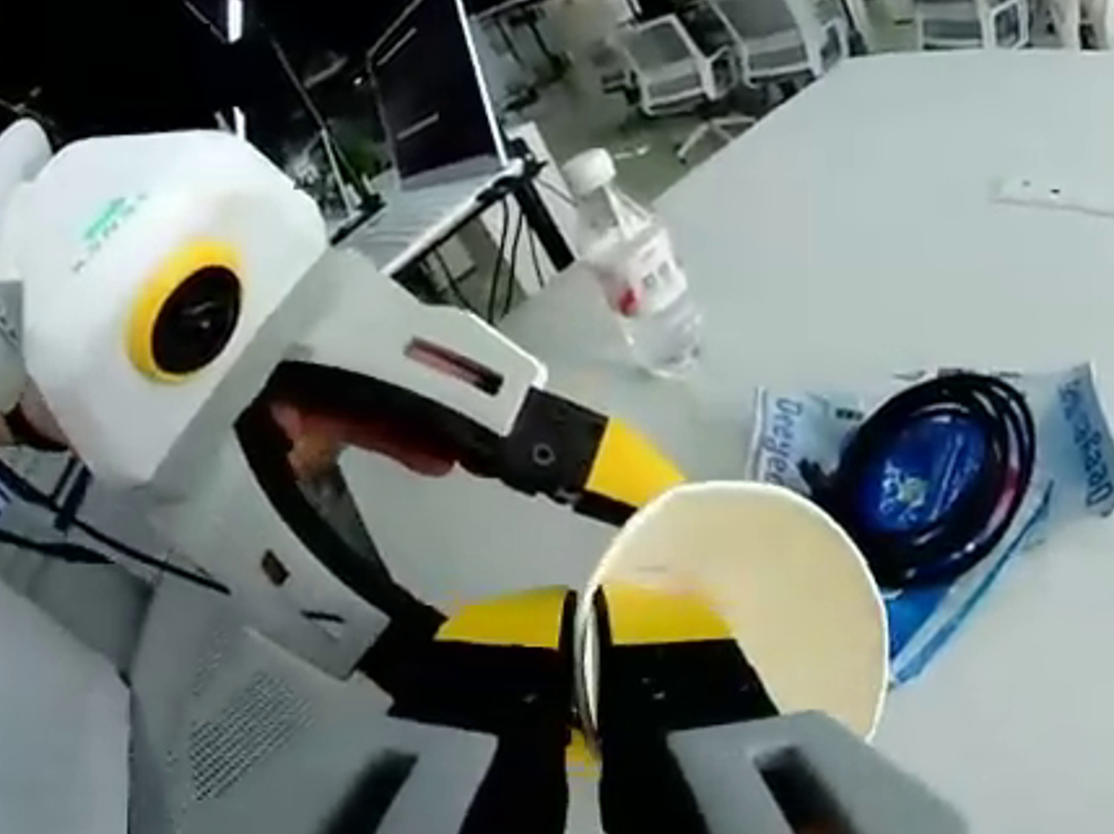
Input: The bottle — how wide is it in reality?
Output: About 5.4 centimeters.
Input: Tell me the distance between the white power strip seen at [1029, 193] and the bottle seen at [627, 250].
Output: About 38.9 centimeters.
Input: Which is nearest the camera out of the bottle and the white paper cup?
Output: The white paper cup.
